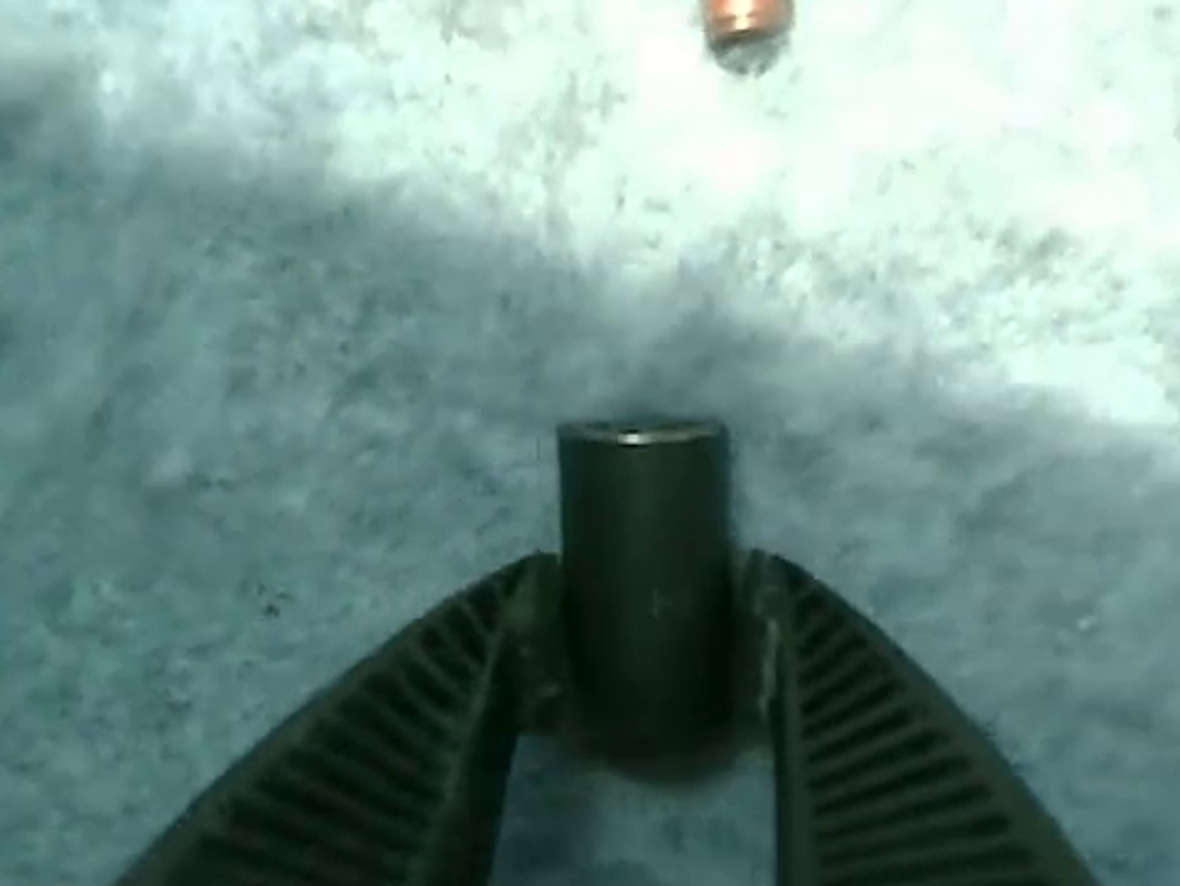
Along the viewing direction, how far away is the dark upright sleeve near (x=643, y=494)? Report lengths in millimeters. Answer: 108
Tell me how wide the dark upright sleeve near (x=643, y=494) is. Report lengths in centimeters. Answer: 1.7
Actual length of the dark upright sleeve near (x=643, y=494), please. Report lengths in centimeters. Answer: 3.5
